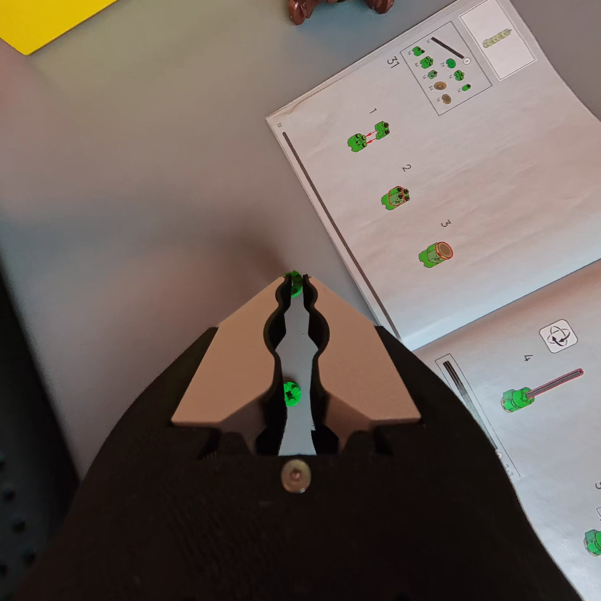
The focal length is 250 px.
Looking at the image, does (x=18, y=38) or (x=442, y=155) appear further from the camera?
(x=18, y=38)

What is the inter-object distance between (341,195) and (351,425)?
153mm

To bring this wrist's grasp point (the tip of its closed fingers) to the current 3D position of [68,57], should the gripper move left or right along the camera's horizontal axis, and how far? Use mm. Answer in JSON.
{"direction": "left", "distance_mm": 189}

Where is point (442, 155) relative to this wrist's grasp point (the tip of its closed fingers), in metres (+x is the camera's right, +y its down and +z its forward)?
(0.097, -0.084, 0.016)

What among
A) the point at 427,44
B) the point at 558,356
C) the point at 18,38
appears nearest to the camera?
the point at 558,356

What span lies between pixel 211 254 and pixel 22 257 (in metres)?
0.159

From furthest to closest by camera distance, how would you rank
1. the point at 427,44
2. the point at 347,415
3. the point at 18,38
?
the point at 18,38 → the point at 427,44 → the point at 347,415

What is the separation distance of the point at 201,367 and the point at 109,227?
184 mm

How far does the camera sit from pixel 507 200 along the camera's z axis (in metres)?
0.158

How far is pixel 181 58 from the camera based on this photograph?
0.196 meters

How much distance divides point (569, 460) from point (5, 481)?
36.6 cm

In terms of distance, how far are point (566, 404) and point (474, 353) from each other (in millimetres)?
61

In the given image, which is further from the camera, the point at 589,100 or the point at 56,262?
the point at 56,262

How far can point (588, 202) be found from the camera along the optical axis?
0.149 meters

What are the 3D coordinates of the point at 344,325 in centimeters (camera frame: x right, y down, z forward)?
(1.7, 1.0, 9.6)

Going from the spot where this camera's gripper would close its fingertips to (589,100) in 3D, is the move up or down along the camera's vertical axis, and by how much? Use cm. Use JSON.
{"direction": "up", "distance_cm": 11.4}

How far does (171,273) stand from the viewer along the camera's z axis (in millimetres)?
189

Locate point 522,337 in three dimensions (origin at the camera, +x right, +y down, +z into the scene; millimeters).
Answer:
(136, 23, 155)

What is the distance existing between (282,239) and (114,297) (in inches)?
5.38

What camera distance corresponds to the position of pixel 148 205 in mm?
193

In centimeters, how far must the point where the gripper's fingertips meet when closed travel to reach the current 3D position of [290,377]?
7.1

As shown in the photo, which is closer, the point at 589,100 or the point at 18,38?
the point at 589,100

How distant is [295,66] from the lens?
18.5 cm

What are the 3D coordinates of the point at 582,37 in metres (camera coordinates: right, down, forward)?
(0.182, -0.170, 0.163)

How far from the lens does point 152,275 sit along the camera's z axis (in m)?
0.191

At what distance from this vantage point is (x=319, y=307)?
0.106m

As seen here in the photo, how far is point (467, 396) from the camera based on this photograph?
6.24 inches
